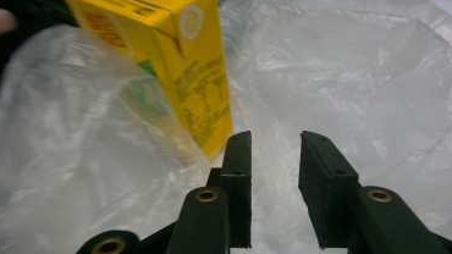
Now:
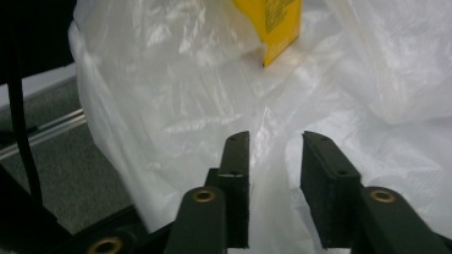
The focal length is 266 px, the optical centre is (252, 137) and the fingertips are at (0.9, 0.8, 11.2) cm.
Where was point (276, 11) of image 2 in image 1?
[204, 132]
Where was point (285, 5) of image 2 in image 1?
[213, 123]
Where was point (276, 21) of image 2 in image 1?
[206, 138]
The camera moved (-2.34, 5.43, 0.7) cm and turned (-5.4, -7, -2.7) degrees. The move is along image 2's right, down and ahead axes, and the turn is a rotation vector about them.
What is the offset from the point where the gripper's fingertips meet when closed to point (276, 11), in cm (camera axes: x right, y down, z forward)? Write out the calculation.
In image 1: (204, 132)
Lens distortion: small
With the camera's turn undone = (204, 132) rotated by (5.4, 7, 2.7) degrees = (238, 106)
Parallax in y = 106 − 11 = 95 px
Pixels from centre = 106 − 137 = -31 px
Depth = (focal length × move down − pixels from centre × move ahead) ÷ parallax = (266 × 5.43 − (-31) × 0.7) ÷ 95 = (1444.38 − (-21.7)) ÷ 95 = 1466.08 ÷ 95 = 15.4 cm
Right of the camera = (x − centre x) × depth ÷ focal length = (276 − 252) × 15.4 ÷ 266 = 1.4 cm
Down from the camera = (y − centre y) × depth ÷ focal length = (11 − 137) × 15.4 ÷ 266 = -7.3 cm
From the fingertips = (right, down, depth) − fingertips = (1.4, -7.3, 15.4) − (0.9, 0.8, 11.2) = (0.5, -8.1, 4.2) cm
Between the fingers? no
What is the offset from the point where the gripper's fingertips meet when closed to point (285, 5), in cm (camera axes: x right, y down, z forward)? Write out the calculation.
In image 1: (213, 123)
Lens distortion: small
With the camera's turn undone = (213, 123) rotated by (5.4, 7, 2.7) degrees = (247, 97)
Parallax in y = 97 − 5 = 92 px
Pixels from centre = 97 − 137 = -40 px
Depth = (focal length × move down − pixels from centre × move ahead) ÷ parallax = (266 × 5.43 − (-40) × 0.7) ÷ 92 = (1444.38 − (-28)) ÷ 92 = 1472.38 ÷ 92 = 16.0 cm
Right of the camera = (x − centre x) × depth ÷ focal length = (285 − 252) × 16.0 ÷ 266 = 2.0 cm
Down from the camera = (y − centre y) × depth ÷ focal length = (5 − 137) × 16.0 ÷ 266 = -7.9 cm
From the fingertips = (right, down, depth) − fingertips = (2.0, -7.9, 16.0) − (0.9, 0.8, 11.2) = (1.1, -8.7, 4.8) cm
Between the fingers? no
